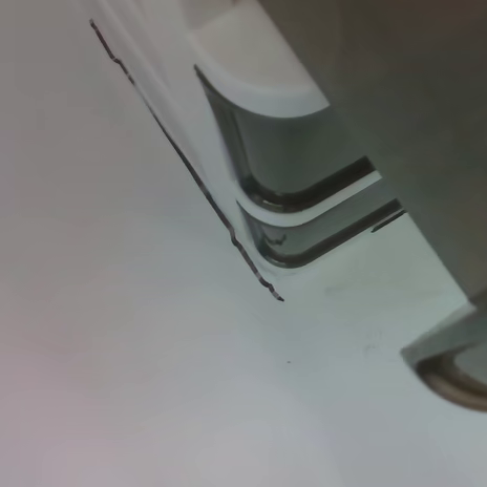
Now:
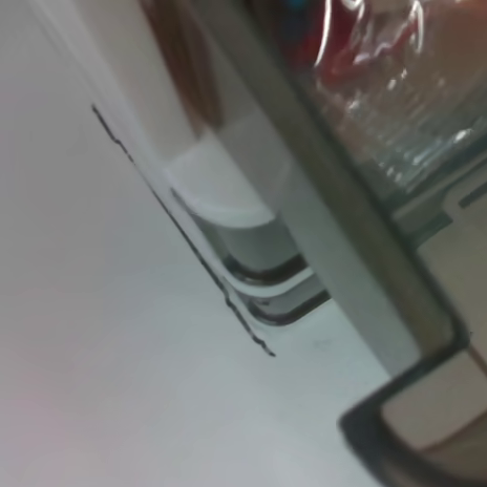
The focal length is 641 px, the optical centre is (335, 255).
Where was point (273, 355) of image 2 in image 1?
[281, 299]
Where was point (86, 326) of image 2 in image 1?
[79, 261]
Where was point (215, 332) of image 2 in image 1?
[219, 272]
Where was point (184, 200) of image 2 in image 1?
[212, 80]
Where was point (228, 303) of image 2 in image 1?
[234, 243]
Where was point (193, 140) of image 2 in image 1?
[230, 4]
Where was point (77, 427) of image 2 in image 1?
[67, 368]
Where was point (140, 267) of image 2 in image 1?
[139, 199]
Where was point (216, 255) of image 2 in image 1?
[233, 174]
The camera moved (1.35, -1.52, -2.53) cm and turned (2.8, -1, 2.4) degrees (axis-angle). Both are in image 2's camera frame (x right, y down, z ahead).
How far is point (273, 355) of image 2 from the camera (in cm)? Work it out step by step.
Match in image 1: (281, 299)
Lens distortion: small
Corrected for the turn = (281, 299) rotated by (-2.8, 1, -2.4) degrees = (295, 333)
Shift in x = 295 - 273 = 22 px
Pixels from centre = 295 - 335 = -40 px
Depth = (focal length × move right - pixels from centre × move ahead) / shift = (641 × 1.35 - (-40) × (-2.53)) / 22 = (865.35 - 101.2) / 22 = 764.15 / 22 = 34.7 cm
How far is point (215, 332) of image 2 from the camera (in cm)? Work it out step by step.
Match in image 1: (219, 272)
Lens distortion: small
Corrected for the turn = (219, 272) rotated by (-2.8, 1, -2.4) degrees = (232, 308)
Shift in y = 308 - 332 = -24 px
Pixels from centre = 308 - 255 = 53 px
Depth = (focal length × move down - pixels from centre × move ahead) / shift = (641 × (-1.52) - 53 × (-2.53)) / (-24) = (-974.32 - (-134.09)) / (-24) = -840.23 / (-24) = 35.0 cm
